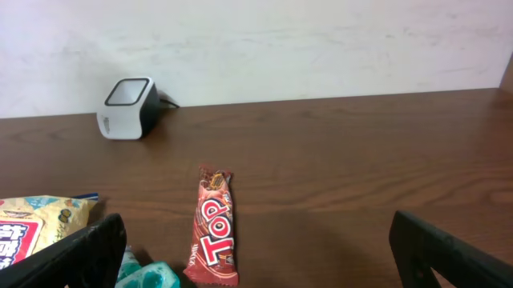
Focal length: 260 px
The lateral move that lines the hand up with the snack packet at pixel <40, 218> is 8 inches to the left.
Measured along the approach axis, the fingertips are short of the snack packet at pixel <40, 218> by 5 inches.
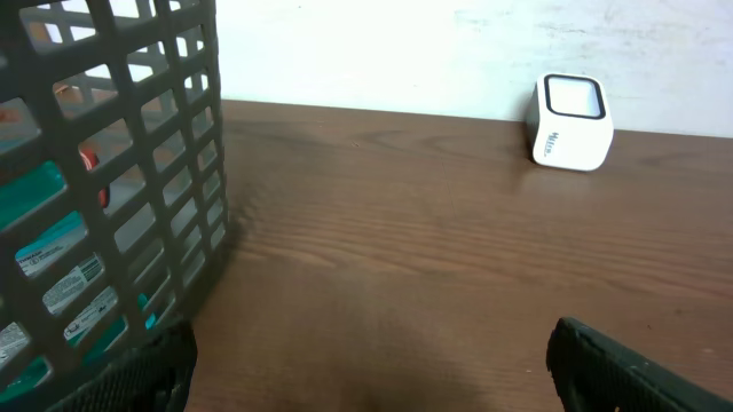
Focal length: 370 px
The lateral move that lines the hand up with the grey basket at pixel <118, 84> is 4 inches to the left.
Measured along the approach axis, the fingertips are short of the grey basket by 4 inches.
